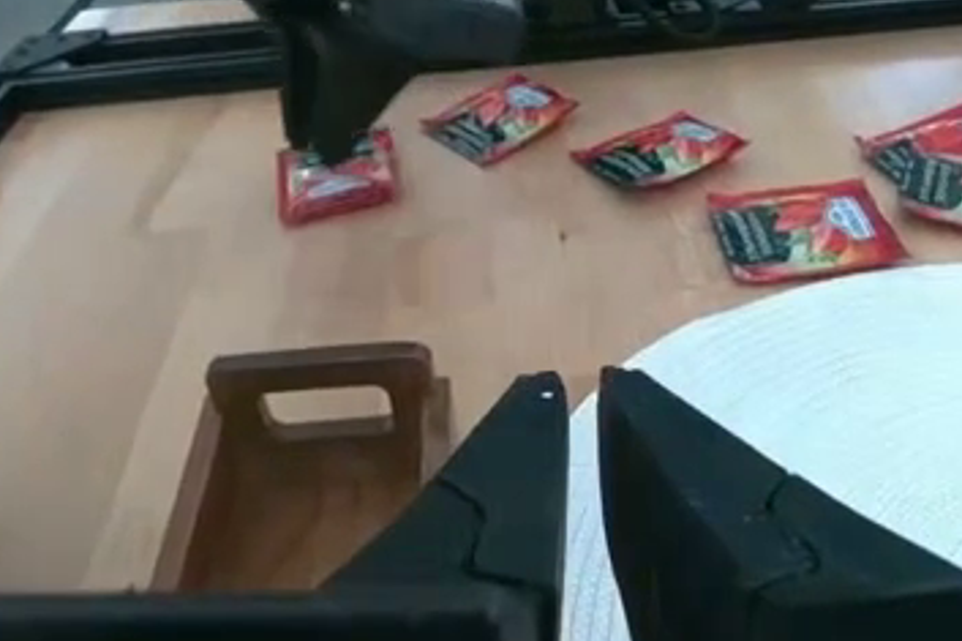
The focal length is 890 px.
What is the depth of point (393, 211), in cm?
44.5
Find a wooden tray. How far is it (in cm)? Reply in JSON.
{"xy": [298, 486], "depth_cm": 30.7}
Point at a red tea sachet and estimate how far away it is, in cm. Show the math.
Position in the image: (799, 233)
Edge pixels: (720, 241), (888, 224)
Size in the image = sqrt((888 - 720)**2 + (241 - 224)**2) = 169 px
Real size ~ 7.4 cm
Distance = focal length * real size / size in the image = 890 * 7.4 / 169 = 39.0 cm
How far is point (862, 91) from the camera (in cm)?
50.6
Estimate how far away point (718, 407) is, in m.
0.320
